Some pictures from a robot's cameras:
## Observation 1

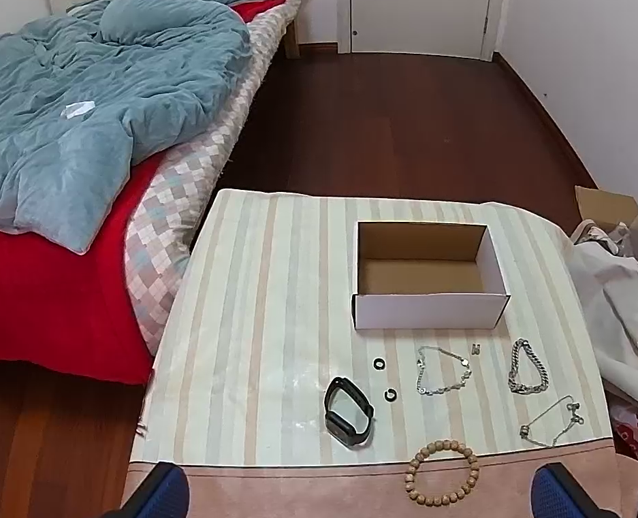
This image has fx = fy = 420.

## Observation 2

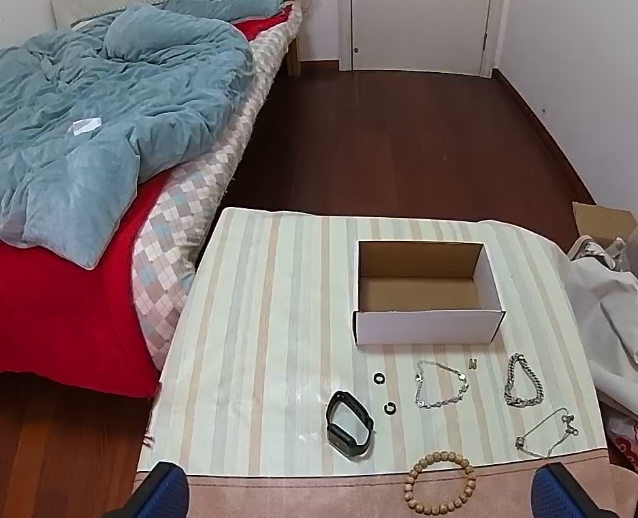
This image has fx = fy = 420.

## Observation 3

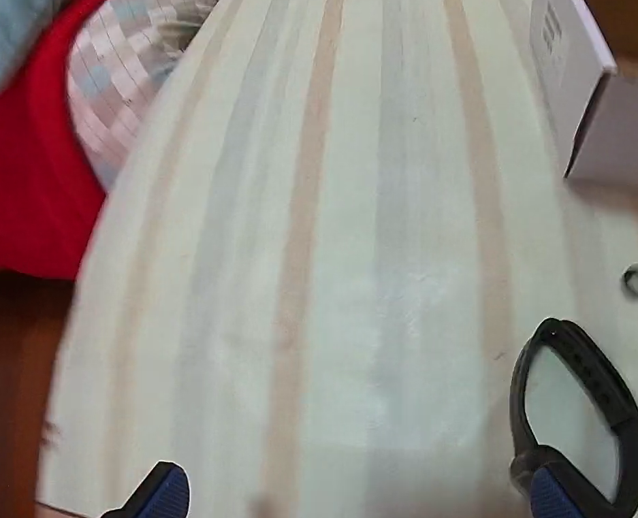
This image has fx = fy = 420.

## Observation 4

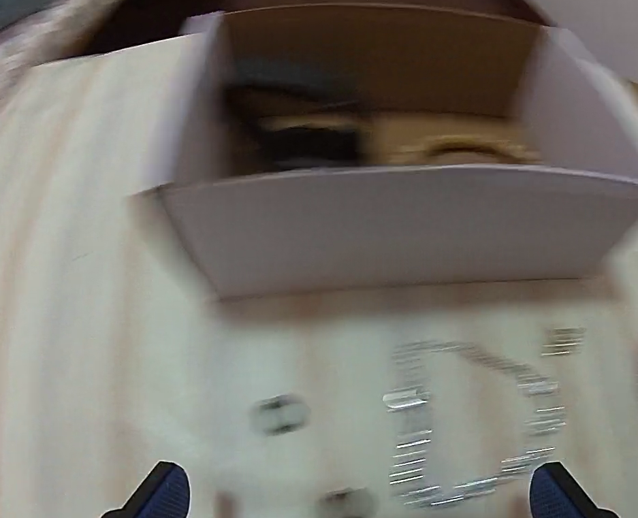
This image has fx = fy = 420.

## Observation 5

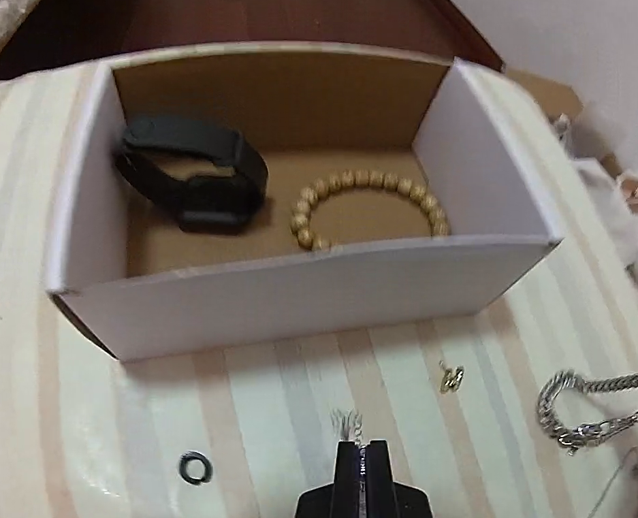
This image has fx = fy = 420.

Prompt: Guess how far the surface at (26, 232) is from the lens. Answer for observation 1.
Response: 62.2 centimetres

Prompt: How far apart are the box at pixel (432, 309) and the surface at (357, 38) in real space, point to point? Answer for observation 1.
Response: 233.8 centimetres

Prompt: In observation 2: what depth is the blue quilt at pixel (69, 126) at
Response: 88.7 centimetres

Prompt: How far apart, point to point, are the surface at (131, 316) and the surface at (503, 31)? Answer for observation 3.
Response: 27.2 centimetres

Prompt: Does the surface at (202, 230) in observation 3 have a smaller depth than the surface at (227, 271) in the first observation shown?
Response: Yes

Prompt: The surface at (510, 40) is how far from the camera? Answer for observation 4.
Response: 18.9 centimetres

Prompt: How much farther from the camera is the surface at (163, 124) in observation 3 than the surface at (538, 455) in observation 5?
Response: 8.1 centimetres

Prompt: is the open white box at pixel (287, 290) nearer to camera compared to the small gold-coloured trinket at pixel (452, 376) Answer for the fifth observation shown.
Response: Yes

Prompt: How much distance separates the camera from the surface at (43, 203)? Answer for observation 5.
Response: 20.7 centimetres

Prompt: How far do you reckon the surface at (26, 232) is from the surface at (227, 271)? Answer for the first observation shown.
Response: 40.6 centimetres

